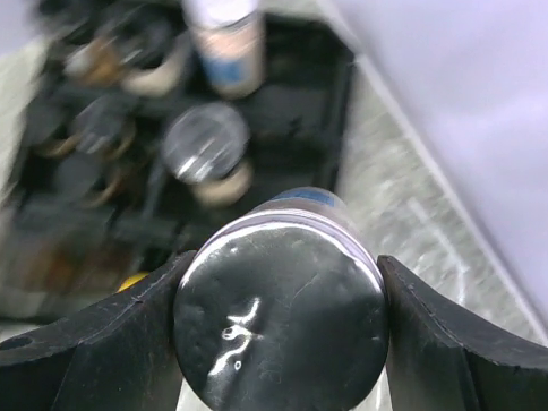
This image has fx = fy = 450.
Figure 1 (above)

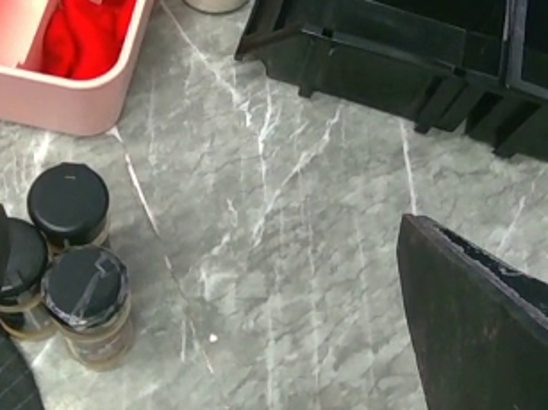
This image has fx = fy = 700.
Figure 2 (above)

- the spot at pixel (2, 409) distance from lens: 15.4 in
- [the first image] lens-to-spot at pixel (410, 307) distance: 3.9 in
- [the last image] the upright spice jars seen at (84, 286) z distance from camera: 13.0 in
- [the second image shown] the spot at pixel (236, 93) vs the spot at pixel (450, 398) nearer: the spot at pixel (450, 398)
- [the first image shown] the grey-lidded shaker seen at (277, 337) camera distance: 4.6 in
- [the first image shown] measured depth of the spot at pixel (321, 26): 18.0 in
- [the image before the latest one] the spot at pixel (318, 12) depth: 21.4 in
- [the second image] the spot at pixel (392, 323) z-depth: 18.1 in
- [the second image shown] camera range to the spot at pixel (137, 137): 18.9 in
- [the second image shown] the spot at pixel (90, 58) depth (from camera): 17.2 in
